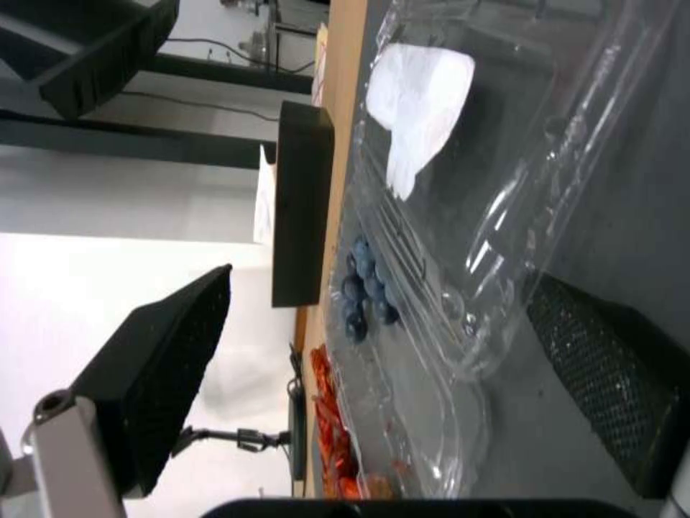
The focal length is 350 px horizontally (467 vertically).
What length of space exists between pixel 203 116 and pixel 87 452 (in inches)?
36.87

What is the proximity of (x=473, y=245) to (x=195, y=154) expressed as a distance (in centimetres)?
68.4

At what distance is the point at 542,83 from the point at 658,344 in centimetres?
7.3

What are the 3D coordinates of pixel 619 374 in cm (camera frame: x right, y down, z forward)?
(6.1, 1.9, 7.7)

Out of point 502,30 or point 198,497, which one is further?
point 198,497

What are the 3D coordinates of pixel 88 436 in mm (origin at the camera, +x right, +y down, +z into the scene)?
(-47, 24, 63)

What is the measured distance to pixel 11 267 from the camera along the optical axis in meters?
0.61

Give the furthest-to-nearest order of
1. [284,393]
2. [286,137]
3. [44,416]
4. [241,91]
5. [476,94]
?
1. [241,91]
2. [284,393]
3. [286,137]
4. [476,94]
5. [44,416]

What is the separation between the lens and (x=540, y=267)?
119 millimetres

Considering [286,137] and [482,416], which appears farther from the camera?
[286,137]

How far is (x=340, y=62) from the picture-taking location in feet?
1.48

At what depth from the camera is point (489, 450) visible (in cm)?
14.6

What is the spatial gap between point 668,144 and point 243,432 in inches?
31.11

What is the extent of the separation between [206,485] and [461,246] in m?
1.05

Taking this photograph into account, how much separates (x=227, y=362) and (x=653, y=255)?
2.681 ft

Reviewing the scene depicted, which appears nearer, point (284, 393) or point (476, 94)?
point (476, 94)

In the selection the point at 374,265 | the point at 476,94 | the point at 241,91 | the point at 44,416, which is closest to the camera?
the point at 44,416

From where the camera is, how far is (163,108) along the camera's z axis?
86.3cm

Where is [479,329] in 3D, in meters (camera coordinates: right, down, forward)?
(0.059, 0.023, 0.152)

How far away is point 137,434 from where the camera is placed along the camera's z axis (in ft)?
0.23

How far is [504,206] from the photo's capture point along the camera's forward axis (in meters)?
0.14

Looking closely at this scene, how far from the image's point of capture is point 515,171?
0.434 feet

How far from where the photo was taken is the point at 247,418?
0.90 meters
